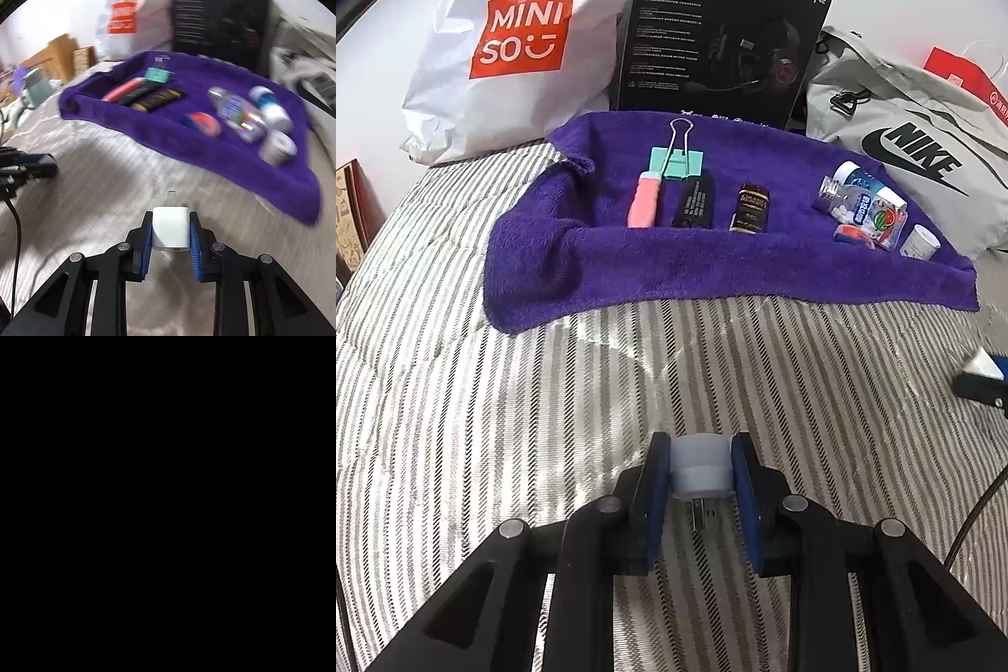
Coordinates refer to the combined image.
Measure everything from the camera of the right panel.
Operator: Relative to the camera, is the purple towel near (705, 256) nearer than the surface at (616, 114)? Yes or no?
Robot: Yes
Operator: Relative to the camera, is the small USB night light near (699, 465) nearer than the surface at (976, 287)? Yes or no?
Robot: Yes
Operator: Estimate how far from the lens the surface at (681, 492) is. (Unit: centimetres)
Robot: 9.8 cm
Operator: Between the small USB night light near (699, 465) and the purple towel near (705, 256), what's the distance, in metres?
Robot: 0.099 m
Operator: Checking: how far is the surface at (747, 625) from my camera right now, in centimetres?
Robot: 8.3 cm
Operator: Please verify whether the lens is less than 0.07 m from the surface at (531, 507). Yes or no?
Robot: No
